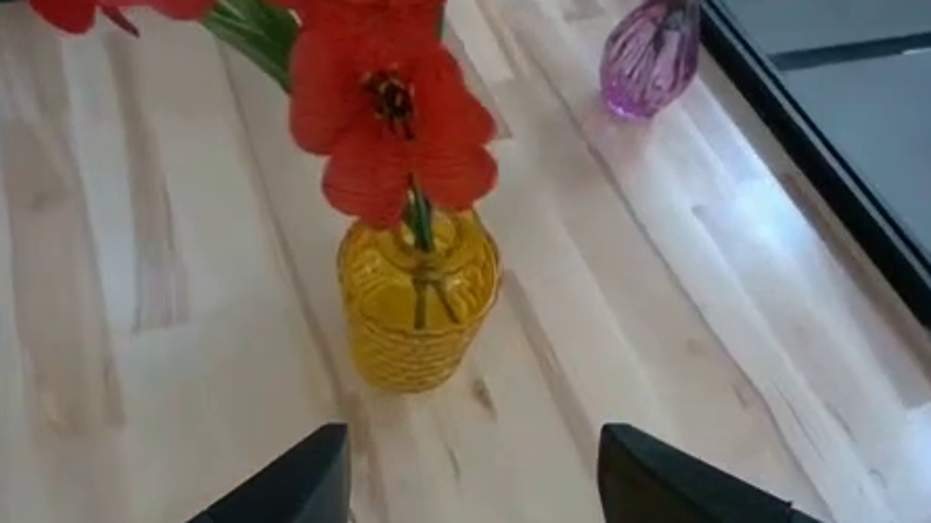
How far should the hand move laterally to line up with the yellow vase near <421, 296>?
Left: 1.4cm.
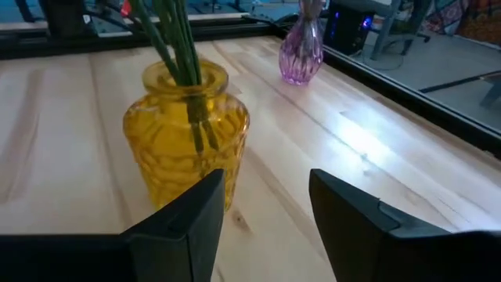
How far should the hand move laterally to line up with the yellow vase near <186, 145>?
Left: 4.3cm.
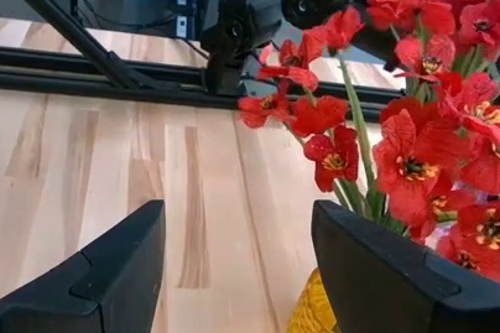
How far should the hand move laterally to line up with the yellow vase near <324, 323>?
Right: 8.0cm.
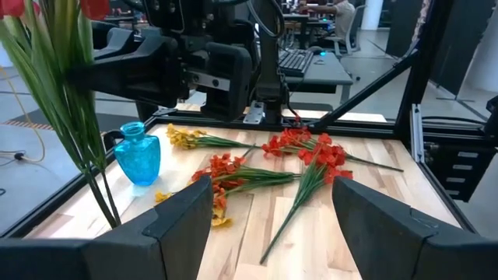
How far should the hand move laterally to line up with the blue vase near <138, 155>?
Left: 23.2cm.
